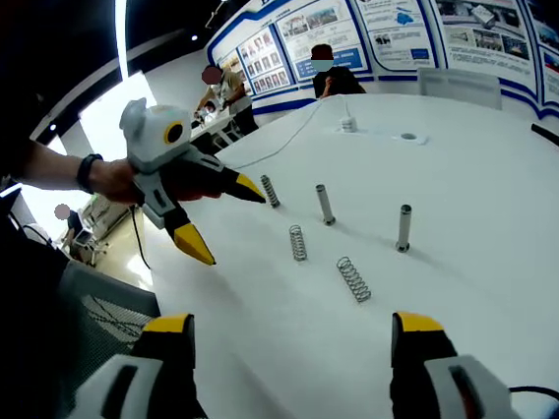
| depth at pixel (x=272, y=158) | 53.4 cm |
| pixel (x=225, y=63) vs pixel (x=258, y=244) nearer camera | pixel (x=258, y=244) |
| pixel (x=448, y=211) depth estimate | 20.5 cm |
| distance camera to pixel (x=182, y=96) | 369.5 cm |
